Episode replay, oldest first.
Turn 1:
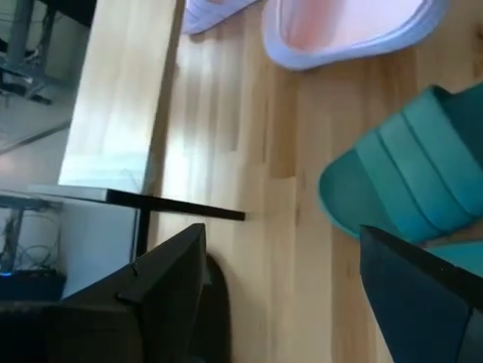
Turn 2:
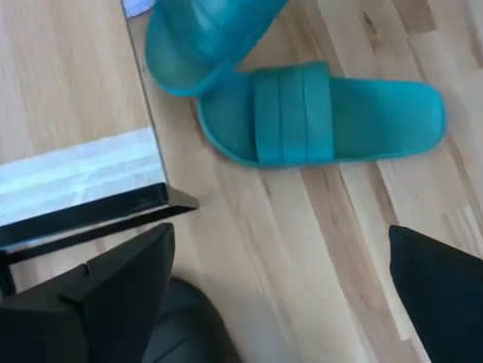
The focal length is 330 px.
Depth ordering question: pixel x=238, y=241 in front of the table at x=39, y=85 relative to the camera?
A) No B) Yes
A
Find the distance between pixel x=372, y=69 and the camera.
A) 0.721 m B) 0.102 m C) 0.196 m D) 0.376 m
D
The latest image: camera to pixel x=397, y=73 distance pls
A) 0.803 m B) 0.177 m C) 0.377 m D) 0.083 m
C
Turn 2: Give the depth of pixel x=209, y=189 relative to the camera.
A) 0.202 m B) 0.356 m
B
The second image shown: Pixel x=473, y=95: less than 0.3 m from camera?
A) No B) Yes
A
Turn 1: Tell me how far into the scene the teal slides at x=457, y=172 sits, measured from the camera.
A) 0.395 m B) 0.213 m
B
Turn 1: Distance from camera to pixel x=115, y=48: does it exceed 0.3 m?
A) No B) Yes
B
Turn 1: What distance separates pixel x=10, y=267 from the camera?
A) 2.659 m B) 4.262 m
A
